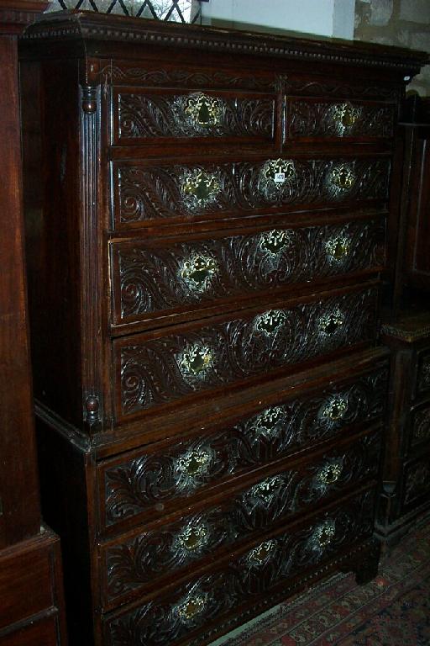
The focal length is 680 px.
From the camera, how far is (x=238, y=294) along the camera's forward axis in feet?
5.56

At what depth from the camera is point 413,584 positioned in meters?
2.36

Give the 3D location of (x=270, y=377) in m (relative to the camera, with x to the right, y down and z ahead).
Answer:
(0.15, 0.15, 1.85)

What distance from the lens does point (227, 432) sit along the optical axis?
1746mm

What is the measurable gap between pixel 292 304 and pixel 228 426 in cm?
37

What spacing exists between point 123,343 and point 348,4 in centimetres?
160

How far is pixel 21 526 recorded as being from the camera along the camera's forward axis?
137 cm

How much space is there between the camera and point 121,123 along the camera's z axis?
4.50 ft

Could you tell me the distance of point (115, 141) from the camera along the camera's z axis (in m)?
1.37

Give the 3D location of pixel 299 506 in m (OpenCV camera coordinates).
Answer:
(0.25, 0.54, 2.02)

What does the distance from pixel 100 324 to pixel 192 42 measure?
24.2 inches

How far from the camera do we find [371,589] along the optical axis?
2346 mm

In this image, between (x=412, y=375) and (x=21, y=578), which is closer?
(x=21, y=578)

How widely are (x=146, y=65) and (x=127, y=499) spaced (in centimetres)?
95

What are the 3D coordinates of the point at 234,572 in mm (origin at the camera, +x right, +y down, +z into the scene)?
(55, 689, 1883)

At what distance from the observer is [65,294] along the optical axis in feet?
4.88

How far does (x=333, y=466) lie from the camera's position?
82.2 inches

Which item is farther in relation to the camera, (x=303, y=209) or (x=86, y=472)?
(x=303, y=209)

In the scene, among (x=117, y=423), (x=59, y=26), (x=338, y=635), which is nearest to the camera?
(x=59, y=26)

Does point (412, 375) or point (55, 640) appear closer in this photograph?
point (55, 640)

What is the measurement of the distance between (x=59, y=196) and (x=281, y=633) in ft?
4.97

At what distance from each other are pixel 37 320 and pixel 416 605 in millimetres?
1579

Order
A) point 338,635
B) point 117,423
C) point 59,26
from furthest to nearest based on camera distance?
point 338,635
point 117,423
point 59,26
